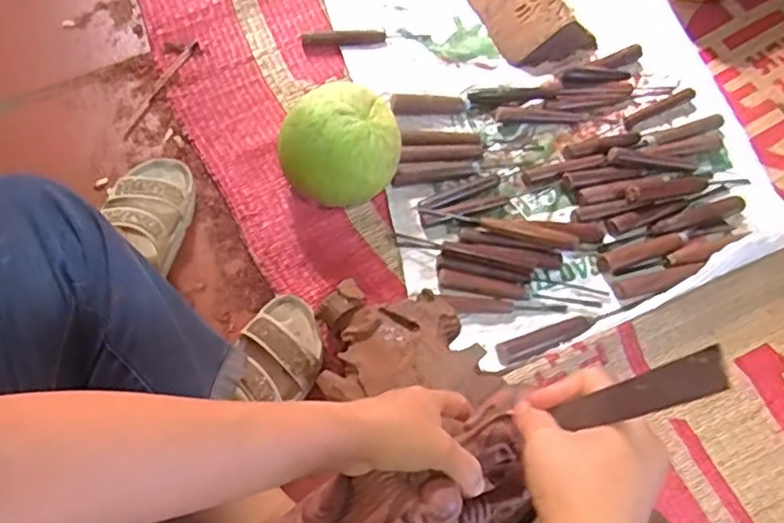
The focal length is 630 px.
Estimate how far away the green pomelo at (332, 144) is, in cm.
71.7
